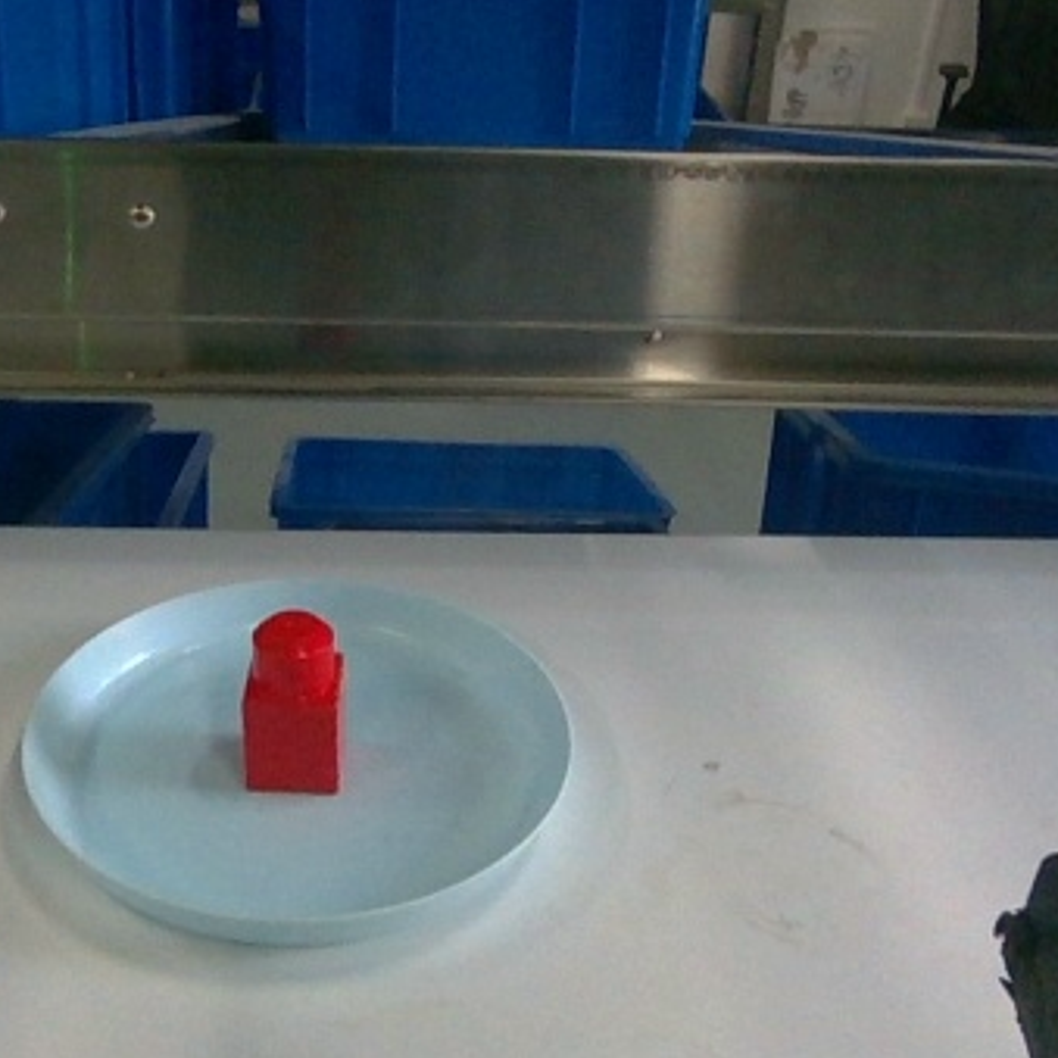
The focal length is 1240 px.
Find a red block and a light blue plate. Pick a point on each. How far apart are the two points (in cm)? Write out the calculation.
Red block: at (291, 703), depth ≈ 39.5 cm
Light blue plate: at (460, 744), depth ≈ 43.8 cm
Difference in the image plane ≈ 6.0 cm
Depth difference = 43.8 - 39.5 = 4.3 cm
Distance = √(difference in the image plane² + depth difference²) = √(6.0² + 4.3²) = 7.4 cm
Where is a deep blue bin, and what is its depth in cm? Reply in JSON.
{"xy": [853, 469], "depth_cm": 81.5}
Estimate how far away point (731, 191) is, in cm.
47.2
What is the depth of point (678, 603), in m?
0.529
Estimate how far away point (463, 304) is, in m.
0.487
